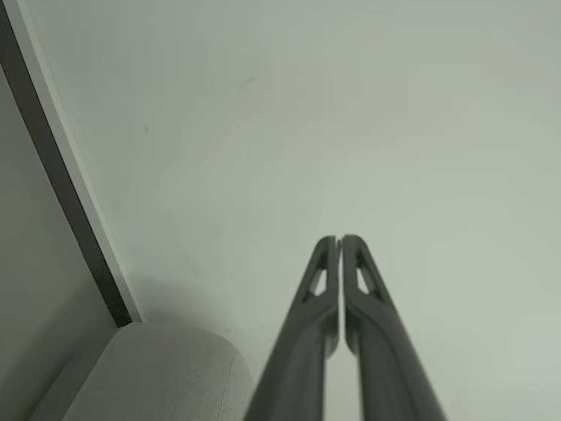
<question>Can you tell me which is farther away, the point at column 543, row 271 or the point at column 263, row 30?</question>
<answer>point at column 543, row 271</answer>
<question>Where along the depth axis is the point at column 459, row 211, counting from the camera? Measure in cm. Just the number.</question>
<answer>63.1</answer>
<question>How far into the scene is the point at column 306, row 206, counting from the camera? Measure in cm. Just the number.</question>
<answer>66.9</answer>
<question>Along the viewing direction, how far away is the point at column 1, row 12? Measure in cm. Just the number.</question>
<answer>55.7</answer>
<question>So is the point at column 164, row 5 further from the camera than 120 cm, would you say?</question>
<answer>nope</answer>
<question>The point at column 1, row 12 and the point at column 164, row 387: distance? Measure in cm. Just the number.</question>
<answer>60.3</answer>
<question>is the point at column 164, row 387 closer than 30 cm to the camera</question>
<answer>nope</answer>
